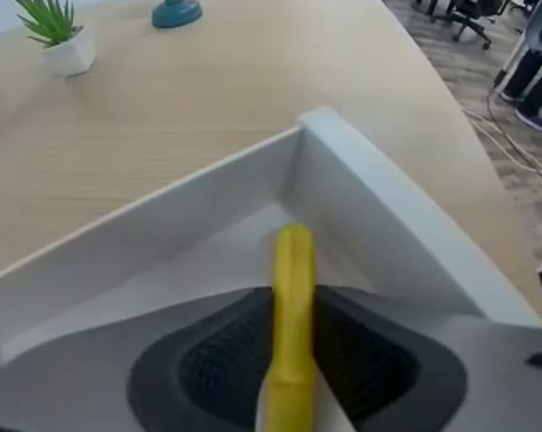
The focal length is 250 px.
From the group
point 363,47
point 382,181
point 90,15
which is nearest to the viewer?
point 382,181

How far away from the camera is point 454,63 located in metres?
1.536

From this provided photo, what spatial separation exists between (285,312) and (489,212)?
16.5cm

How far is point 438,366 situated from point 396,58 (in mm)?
303

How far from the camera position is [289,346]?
0.359ft

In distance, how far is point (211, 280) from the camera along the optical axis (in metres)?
0.131

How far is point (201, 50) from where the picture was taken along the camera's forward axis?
23.7cm

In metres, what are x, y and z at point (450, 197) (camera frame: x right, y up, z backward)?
(0.129, 0.009, -0.156)

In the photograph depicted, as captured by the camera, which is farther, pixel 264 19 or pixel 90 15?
pixel 90 15

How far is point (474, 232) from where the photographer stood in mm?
145

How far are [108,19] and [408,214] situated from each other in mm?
510

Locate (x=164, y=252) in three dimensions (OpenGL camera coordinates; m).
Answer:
(-0.053, -0.020, -0.124)

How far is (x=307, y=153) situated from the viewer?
11.1 centimetres

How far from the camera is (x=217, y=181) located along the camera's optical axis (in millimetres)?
105

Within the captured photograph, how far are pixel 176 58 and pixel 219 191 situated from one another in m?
0.217

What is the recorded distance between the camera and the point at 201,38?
25.1 cm

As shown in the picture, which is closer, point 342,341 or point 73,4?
point 342,341

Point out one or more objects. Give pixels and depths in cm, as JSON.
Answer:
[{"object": "yellow screwdriver", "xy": [292, 275], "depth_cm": 11.4}]
